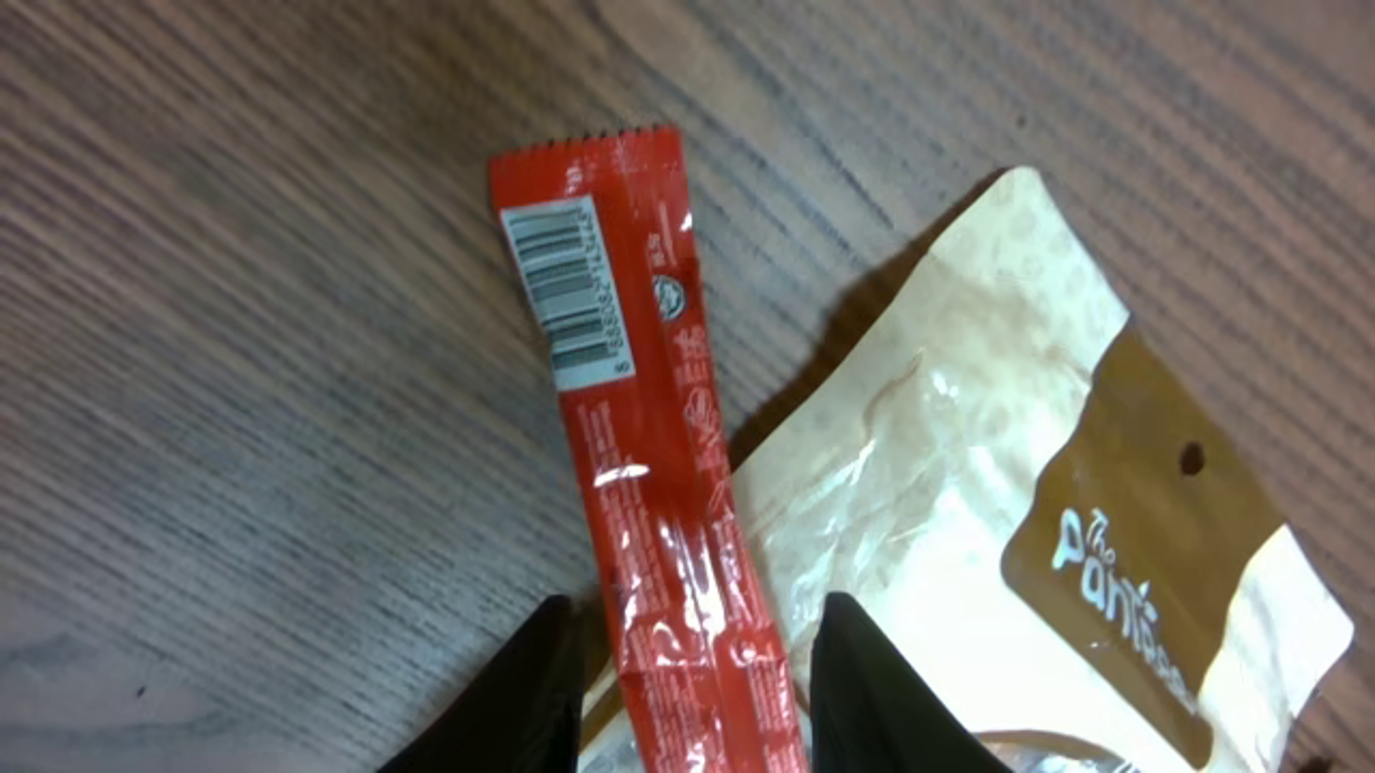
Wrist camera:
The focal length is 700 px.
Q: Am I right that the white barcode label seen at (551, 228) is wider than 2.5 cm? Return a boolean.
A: False
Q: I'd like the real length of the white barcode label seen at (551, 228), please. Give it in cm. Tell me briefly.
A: close to 3 cm
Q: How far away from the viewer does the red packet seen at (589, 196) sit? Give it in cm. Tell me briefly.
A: 11 cm or so.
